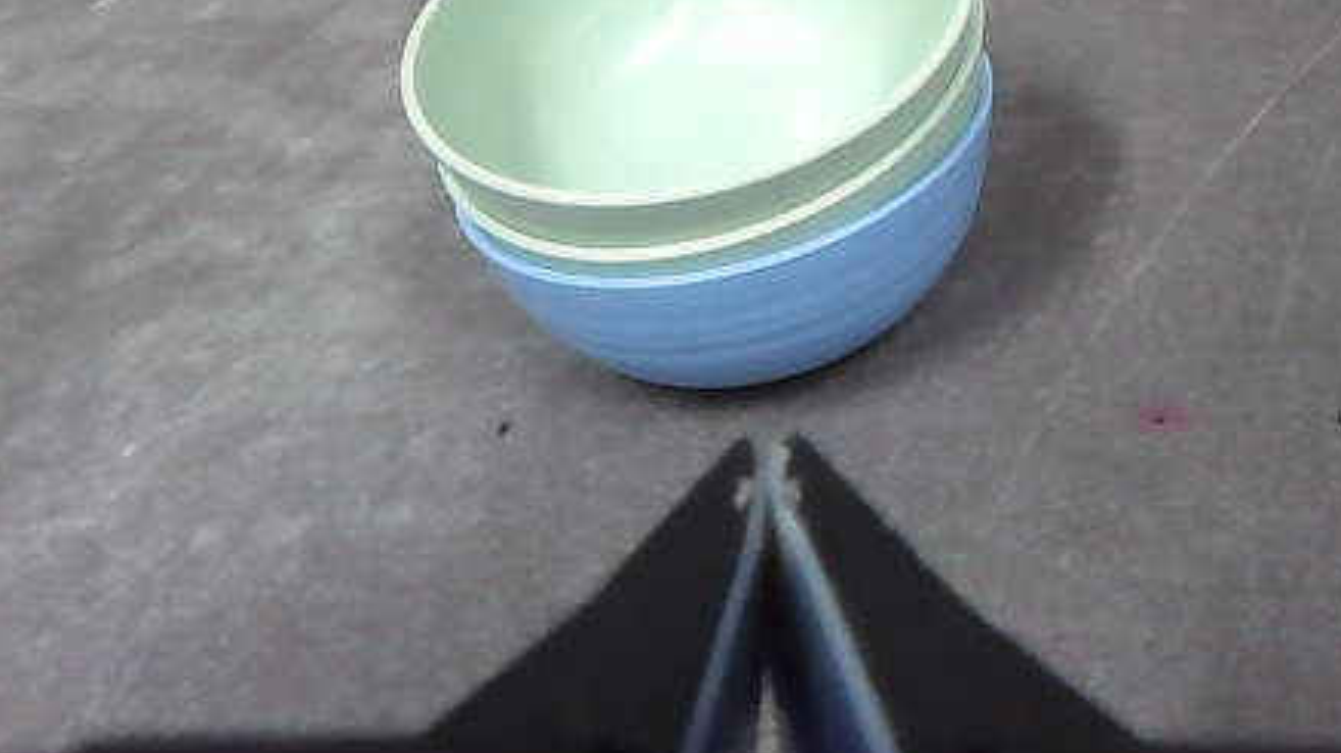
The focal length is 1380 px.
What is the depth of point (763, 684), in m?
0.123
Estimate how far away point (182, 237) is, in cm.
46.6
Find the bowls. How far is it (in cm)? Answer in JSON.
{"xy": [705, 105], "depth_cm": 37.8}
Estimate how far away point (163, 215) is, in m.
0.482
